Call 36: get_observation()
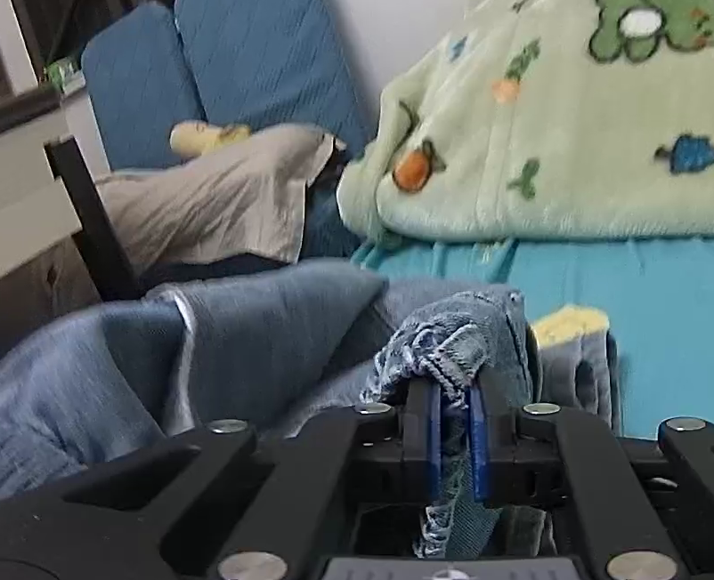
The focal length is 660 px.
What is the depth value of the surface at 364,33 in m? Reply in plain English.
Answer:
The surface at 364,33 sits about 1.24 m away.
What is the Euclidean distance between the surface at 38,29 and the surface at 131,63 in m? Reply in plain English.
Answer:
Around 0.67 m, point to point.
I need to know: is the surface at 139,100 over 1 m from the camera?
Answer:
yes
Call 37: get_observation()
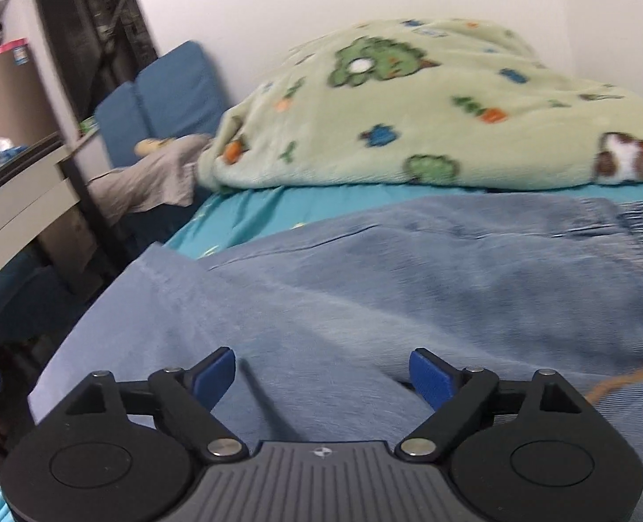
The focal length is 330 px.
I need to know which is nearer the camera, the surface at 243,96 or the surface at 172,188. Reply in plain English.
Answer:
The surface at 172,188, it seems.
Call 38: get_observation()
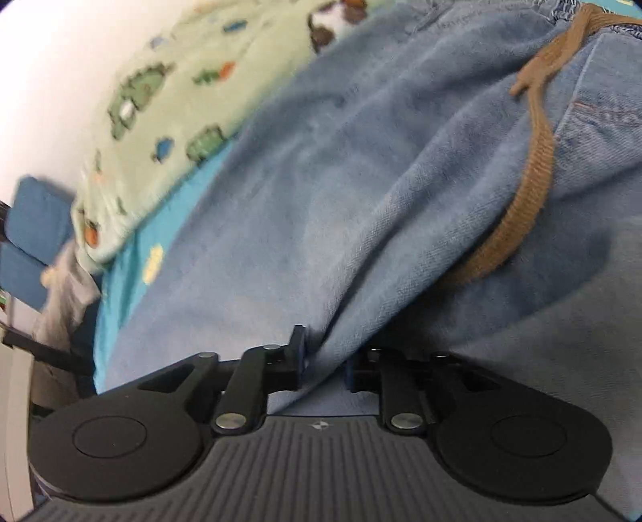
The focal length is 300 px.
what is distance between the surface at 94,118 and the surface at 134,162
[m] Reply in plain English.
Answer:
My estimate is 0.37 m.
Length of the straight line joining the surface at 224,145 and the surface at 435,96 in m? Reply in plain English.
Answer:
Best guess: 0.34 m.
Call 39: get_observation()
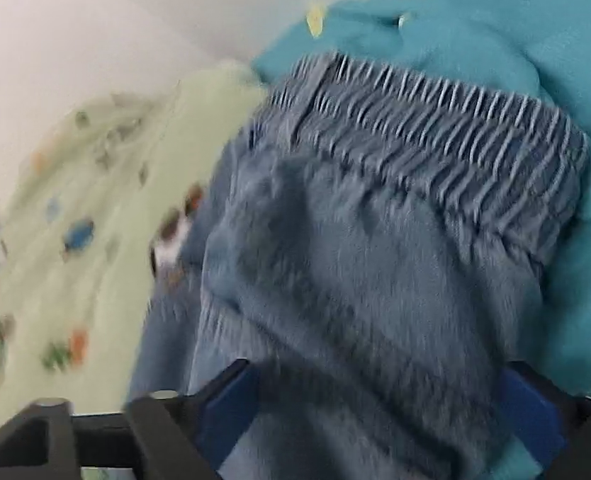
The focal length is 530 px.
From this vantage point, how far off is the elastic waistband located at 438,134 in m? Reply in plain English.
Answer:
0.17 m from the camera.
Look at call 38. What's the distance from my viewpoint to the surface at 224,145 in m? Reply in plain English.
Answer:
The surface at 224,145 sits about 0.40 m away.
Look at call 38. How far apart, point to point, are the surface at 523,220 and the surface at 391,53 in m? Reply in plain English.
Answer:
roughly 0.19 m
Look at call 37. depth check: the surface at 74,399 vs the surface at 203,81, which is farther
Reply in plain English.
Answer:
The surface at 203,81 is further away.
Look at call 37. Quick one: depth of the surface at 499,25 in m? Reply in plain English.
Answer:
Somewhere near 0.67 m.
